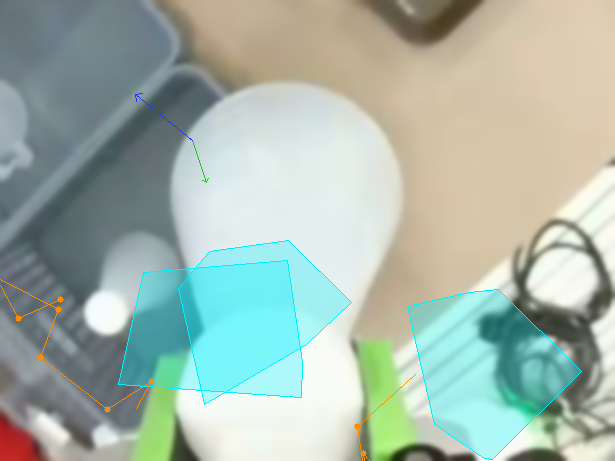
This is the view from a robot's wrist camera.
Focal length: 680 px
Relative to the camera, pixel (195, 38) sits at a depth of 66 centimetres.
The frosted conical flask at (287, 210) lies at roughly 18 centimetres from the camera.
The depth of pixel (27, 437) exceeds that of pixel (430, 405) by 69 centimetres.
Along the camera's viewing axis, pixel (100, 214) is 70 centimetres out.
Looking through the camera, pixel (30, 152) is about 67 centimetres away.
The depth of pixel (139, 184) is 69 centimetres.
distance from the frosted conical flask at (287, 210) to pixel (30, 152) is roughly 57 centimetres
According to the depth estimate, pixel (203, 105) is 66 centimetres from the camera.
